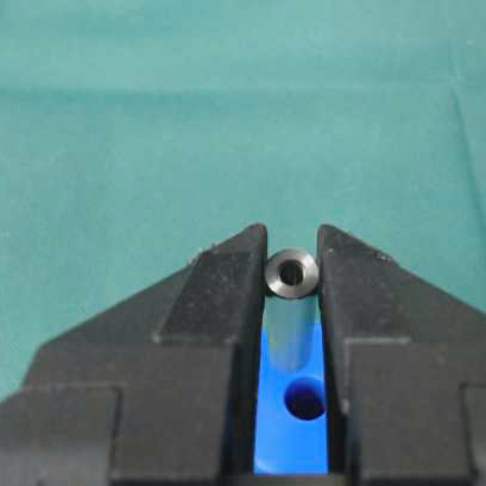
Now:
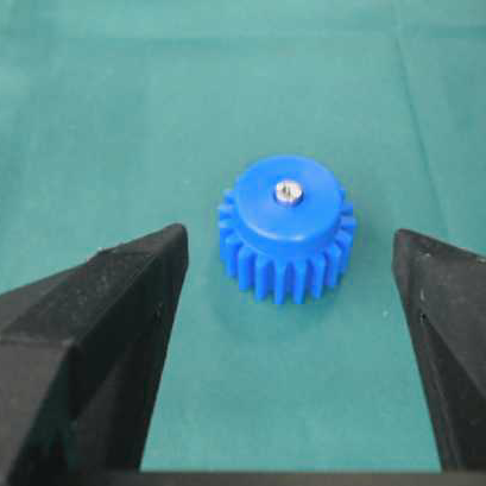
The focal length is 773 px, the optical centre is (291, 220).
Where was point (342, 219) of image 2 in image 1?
hidden
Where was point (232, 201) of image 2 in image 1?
hidden
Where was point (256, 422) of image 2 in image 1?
out of view
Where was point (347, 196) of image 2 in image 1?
hidden
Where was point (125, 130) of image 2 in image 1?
[82, 240]
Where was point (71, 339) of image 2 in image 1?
on the gripper
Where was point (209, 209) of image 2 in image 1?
hidden
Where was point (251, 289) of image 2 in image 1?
out of view
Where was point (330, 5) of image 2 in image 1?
[365, 45]
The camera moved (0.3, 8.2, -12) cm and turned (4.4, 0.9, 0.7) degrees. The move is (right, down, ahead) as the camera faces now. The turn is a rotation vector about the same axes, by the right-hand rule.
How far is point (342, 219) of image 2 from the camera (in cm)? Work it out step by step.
Match in image 1: hidden, so can't triangulate
Estimated depth ≈ 36.0 cm
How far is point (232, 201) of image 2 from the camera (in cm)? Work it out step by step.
Match in image 1: hidden, so can't triangulate
Estimated depth ≈ 36.4 cm
